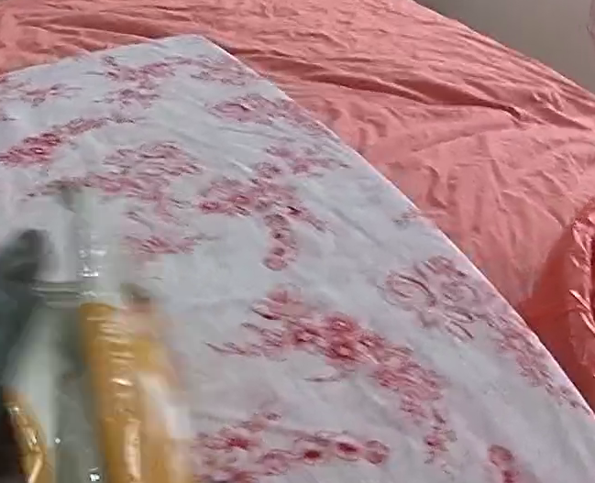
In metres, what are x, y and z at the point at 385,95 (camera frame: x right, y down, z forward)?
(0.167, -0.263, 0.990)

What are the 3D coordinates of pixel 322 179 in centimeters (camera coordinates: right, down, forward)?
(1.1, -2.7, 24.1)

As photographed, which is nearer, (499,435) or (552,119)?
(499,435)

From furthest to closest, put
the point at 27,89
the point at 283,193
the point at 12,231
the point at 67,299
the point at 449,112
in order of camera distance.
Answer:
the point at 449,112 > the point at 27,89 > the point at 283,193 > the point at 12,231 > the point at 67,299

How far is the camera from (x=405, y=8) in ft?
5.014

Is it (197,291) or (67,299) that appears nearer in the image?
(67,299)

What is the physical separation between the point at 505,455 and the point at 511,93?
1.071m

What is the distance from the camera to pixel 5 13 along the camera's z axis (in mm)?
1411

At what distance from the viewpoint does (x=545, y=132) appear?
931 millimetres

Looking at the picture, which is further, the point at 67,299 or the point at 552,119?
the point at 552,119

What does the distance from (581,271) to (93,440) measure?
8.27 inches

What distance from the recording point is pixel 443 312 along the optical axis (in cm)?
18.4

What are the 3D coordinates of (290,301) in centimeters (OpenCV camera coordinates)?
(-0.2, 1.9, 18.1)

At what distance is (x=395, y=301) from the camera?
0.611 feet

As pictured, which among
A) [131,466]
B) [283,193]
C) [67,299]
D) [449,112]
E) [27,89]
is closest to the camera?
[131,466]

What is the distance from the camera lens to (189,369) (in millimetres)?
155

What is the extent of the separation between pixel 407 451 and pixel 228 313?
0.226 feet

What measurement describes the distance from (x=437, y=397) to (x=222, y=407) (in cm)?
6.3

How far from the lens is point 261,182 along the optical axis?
0.768 ft

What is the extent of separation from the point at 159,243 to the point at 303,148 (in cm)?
9.2

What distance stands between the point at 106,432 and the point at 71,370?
0.070ft

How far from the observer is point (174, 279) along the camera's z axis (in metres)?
0.184

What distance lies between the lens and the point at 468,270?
20.3 cm
